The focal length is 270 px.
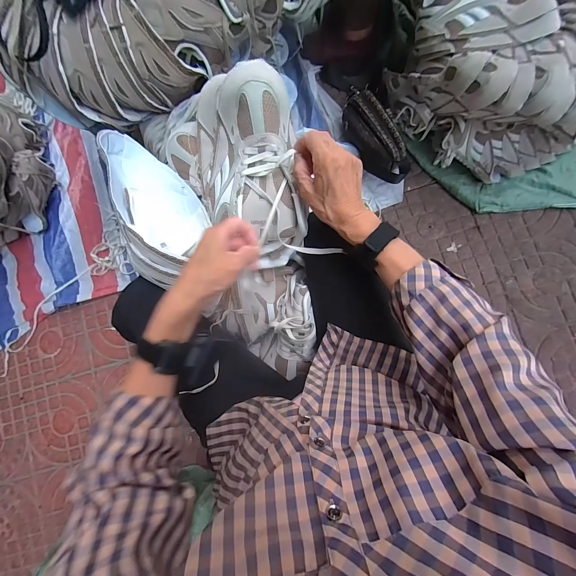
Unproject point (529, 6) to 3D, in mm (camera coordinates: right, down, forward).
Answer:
(441, -514, 491)

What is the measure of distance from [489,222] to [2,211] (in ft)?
4.503

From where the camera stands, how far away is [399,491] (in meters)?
0.202

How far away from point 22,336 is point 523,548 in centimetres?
122.3

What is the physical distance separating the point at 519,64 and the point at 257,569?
0.825m

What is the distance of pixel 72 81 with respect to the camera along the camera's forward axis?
0.430m

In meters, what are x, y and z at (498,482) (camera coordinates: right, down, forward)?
(0.132, 0.122, 0.169)

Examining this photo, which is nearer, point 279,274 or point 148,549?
point 148,549

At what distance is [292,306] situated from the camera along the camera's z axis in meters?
0.451

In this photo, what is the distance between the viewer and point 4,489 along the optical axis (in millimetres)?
822

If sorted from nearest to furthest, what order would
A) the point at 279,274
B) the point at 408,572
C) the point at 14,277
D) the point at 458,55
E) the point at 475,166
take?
the point at 408,572 → the point at 279,274 → the point at 458,55 → the point at 475,166 → the point at 14,277

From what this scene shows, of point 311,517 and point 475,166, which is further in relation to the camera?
point 475,166

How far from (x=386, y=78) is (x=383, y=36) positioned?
15.9 cm

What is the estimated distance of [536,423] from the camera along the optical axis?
0.620 feet

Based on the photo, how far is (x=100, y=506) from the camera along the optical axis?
23.8 cm

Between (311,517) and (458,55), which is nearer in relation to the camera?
(311,517)

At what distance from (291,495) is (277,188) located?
0.347 m

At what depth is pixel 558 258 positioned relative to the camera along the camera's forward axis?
29.52 inches

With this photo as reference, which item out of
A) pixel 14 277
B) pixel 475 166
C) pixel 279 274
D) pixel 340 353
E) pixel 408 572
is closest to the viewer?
pixel 408 572

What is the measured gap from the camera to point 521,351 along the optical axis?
239mm

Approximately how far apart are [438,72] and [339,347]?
63.5 cm

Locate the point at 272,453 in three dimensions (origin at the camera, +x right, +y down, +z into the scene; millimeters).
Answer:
(-16, 178, 291)

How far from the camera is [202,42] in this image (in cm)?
42.5
